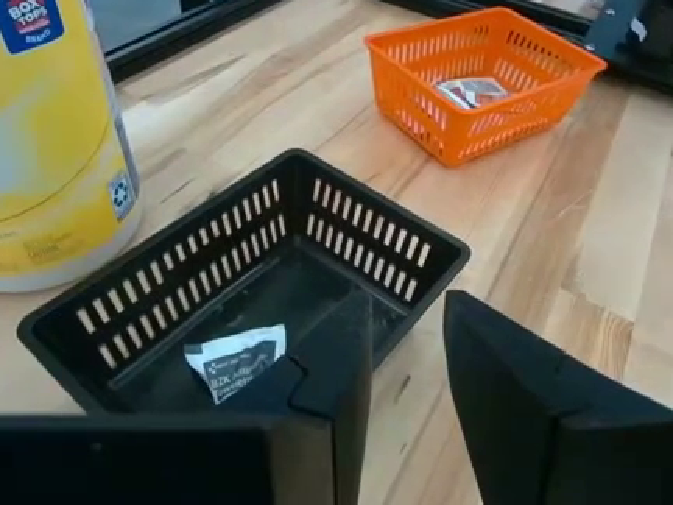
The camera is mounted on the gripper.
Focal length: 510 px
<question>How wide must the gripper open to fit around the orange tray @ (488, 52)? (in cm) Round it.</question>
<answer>Around 17 cm across.</answer>
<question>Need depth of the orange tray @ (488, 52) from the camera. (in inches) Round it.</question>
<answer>About 18 in.</answer>
